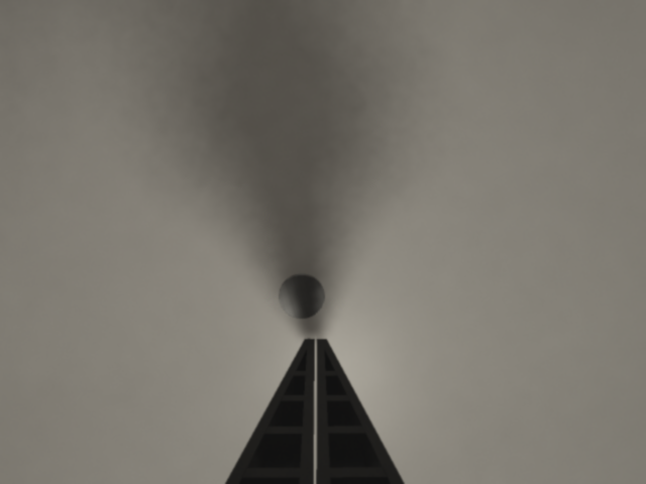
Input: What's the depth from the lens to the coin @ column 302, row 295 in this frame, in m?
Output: 0.17
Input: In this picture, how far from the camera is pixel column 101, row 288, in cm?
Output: 17
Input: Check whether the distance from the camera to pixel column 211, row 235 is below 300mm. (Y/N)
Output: Y
